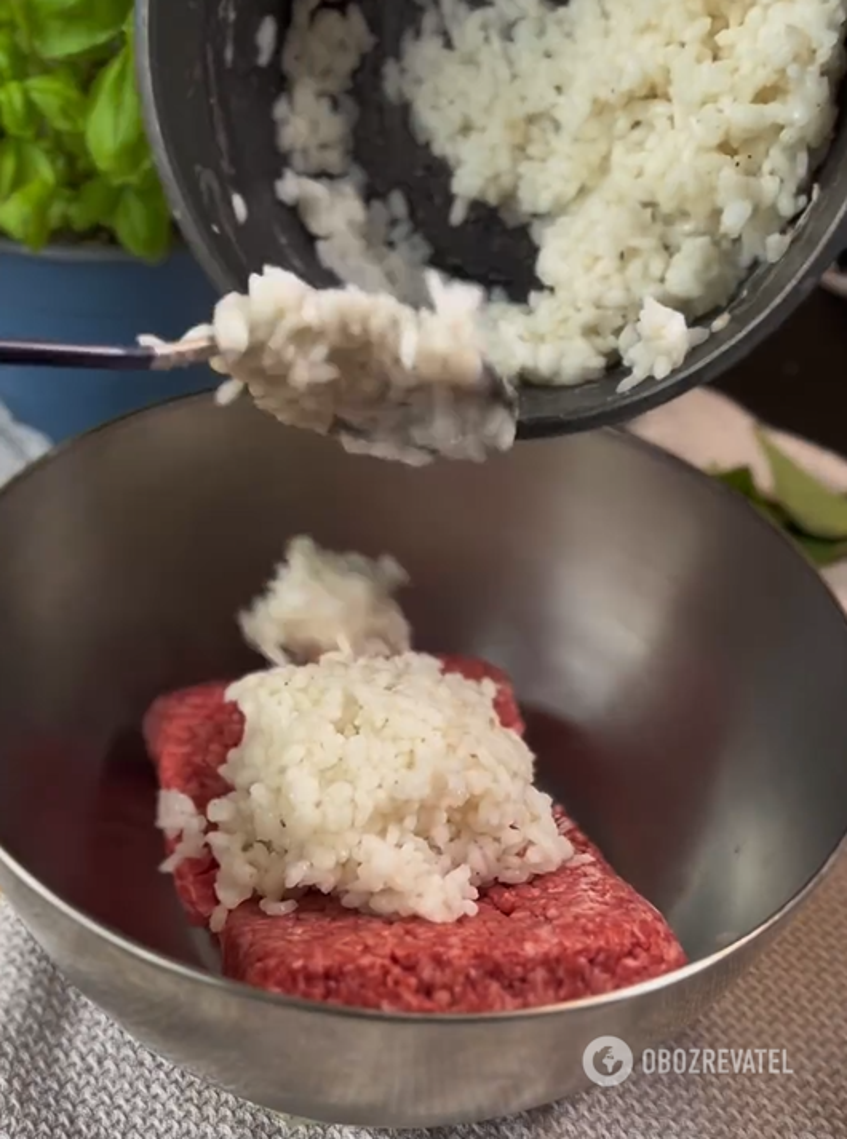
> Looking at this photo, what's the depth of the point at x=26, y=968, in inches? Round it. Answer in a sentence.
Along the camera's viewing axis, the point at x=26, y=968 is 23 inches out.
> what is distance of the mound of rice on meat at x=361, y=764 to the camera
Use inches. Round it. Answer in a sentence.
The estimated depth of the mound of rice on meat at x=361, y=764 from the camera is 23 inches.
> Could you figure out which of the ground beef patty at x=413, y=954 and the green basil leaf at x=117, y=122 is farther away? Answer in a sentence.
Of the ground beef patty at x=413, y=954 and the green basil leaf at x=117, y=122, the one with the larger depth is the green basil leaf.
